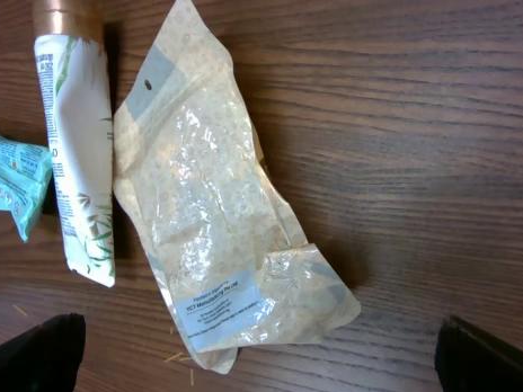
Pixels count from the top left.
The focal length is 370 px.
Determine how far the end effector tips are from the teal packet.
Approx. 12.9 inches
